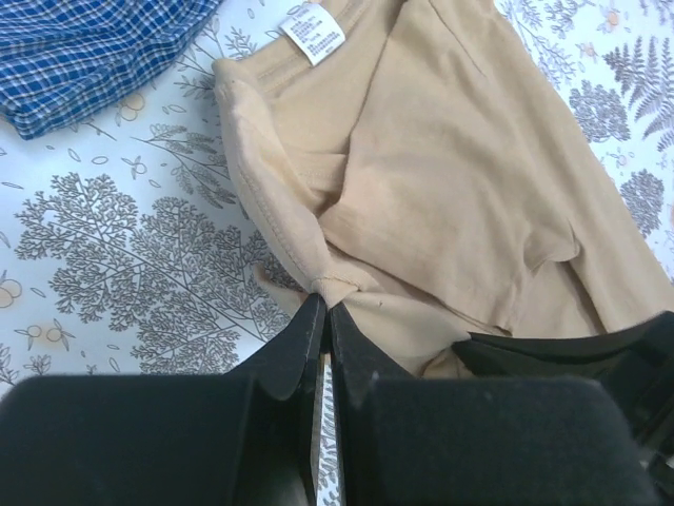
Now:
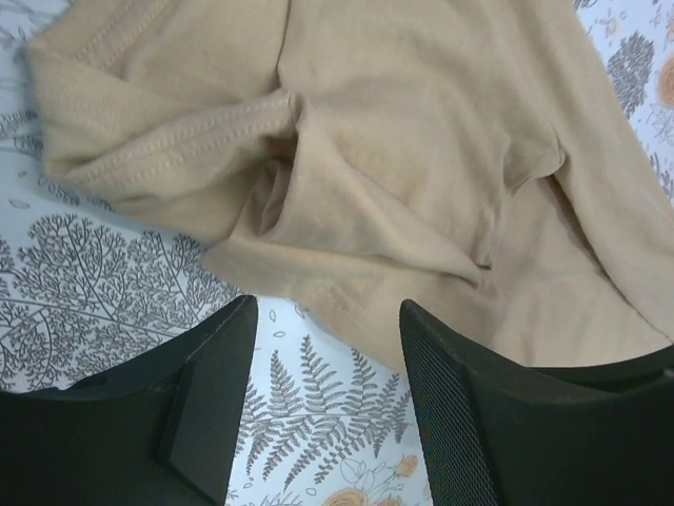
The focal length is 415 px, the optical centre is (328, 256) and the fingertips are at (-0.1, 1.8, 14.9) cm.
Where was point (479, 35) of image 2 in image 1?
[504, 140]
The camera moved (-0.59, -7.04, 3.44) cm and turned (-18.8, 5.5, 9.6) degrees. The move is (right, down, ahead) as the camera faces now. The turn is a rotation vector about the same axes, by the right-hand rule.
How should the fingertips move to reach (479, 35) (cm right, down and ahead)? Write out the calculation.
Same point in image 1: (504, 140)
Lens distortion: small
Without the rotation = (504, 140) rotated by (18.8, -5.5, -9.6) degrees = (448, -51)
Disparity in y = -51 - 35 = -86 px
Pixels from centre = -51 - 256 = -307 px
Depth = (focal length × move down - pixels from centre × move ahead) / disparity = (415 × (-7.04) - (-307) × 3.44) / (-86) = (-2921.6 - (-1056.08)) / (-86) = -1865.52 / (-86) = 21.7 cm
Right of the camera ≈ 8.0 cm
Down from the camera ≈ -11.8 cm
From the fingertips = (right, down, depth) - fingertips = (8.0, -11.8, 21.7) - (-0.1, 1.8, 14.9) = (8.1, -13.6, 6.8) cm
Between the fingers? no
